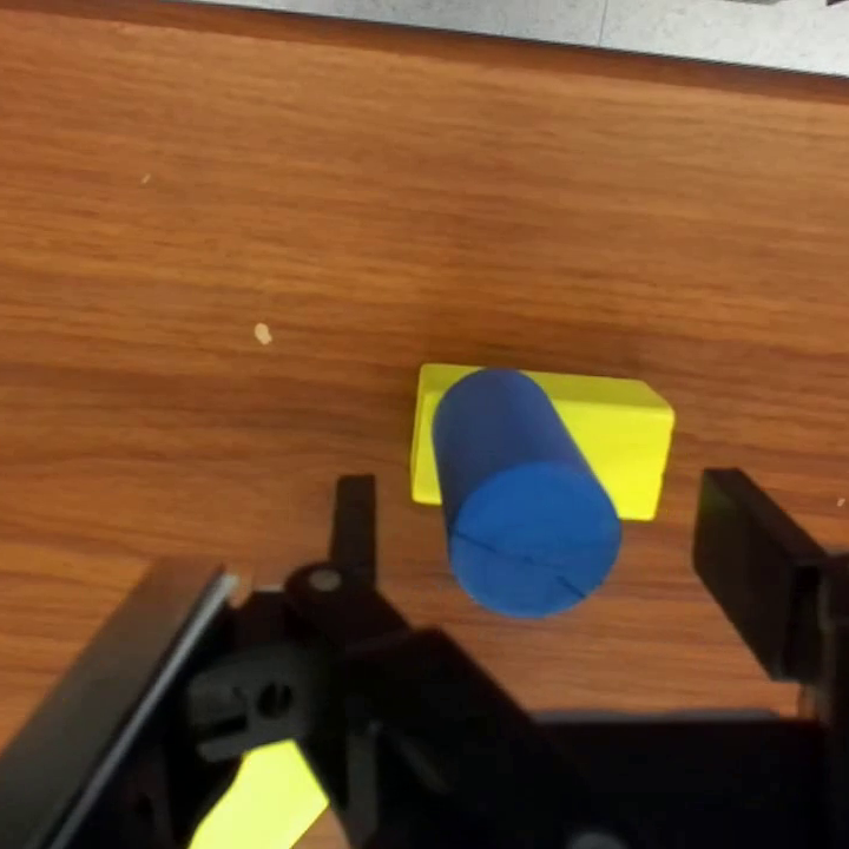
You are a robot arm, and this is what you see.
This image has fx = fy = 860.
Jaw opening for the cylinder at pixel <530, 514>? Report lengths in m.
approximately 0.028 metres

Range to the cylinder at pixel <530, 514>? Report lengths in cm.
approximately 15.4 centimetres

